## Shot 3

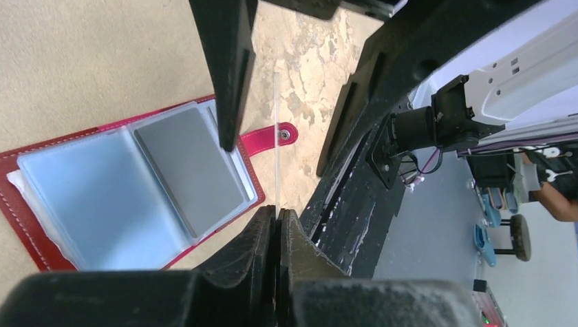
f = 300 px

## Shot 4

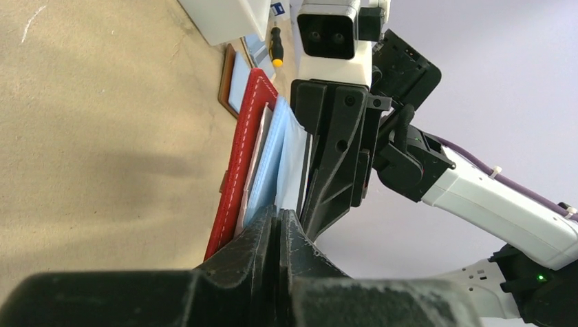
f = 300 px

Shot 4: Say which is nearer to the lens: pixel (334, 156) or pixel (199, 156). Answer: Depth-wise, of pixel (334, 156) and pixel (199, 156), the nearer is pixel (334, 156).
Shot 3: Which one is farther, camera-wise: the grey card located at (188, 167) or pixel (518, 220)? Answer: Seen from the camera, of the grey card located at (188, 167) and pixel (518, 220) the further one is pixel (518, 220).
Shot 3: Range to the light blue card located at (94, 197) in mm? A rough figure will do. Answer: Looking through the camera, the light blue card located at (94, 197) is about 176 millimetres away.
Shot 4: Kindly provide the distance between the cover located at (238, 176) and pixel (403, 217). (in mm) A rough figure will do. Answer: Going straight from the cover located at (238, 176) to pixel (403, 217) covers 718 millimetres.
